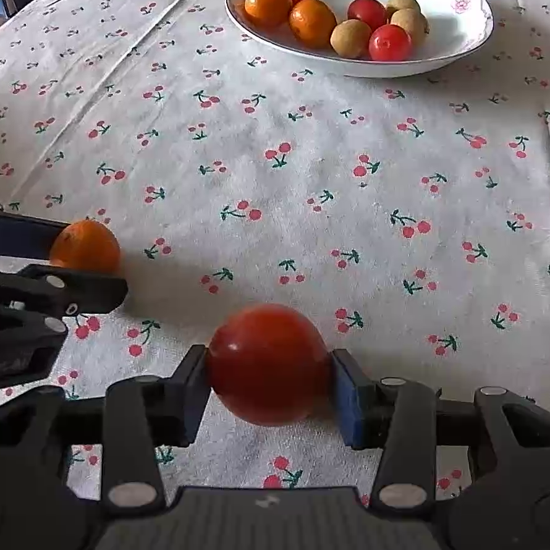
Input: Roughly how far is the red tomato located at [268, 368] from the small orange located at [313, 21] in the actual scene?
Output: 222 mm
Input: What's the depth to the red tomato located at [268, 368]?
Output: 128 mm
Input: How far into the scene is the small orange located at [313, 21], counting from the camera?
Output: 261 mm
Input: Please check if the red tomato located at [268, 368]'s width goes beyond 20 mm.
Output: yes
